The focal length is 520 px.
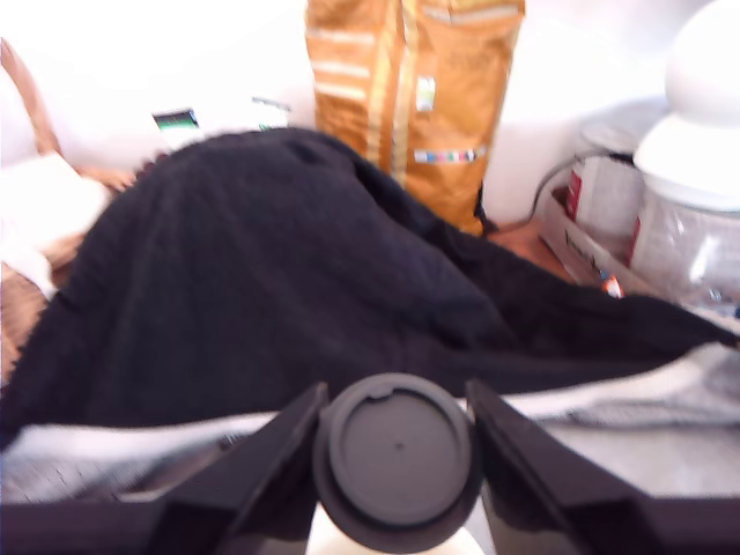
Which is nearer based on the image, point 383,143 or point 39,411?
point 39,411

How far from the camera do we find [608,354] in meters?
0.34

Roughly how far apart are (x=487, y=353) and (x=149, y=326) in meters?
0.20

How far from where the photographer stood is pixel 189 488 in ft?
0.27

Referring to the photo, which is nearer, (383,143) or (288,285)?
(288,285)

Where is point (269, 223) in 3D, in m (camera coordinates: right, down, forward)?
(-0.054, -0.027, 0.274)

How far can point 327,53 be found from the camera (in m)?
0.39

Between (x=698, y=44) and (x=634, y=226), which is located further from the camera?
(x=634, y=226)

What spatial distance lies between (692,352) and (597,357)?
54 millimetres

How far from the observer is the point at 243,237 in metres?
0.27

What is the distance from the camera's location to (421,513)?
3.50 inches

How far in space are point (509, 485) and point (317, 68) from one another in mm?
361

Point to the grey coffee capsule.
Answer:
[398, 459]

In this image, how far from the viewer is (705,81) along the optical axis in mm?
307

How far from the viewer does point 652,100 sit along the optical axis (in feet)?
1.58

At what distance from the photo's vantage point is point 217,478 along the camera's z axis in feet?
0.28

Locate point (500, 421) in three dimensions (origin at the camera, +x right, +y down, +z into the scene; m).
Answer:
(0.025, 0.029, 0.104)

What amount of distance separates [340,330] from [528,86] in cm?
30.0
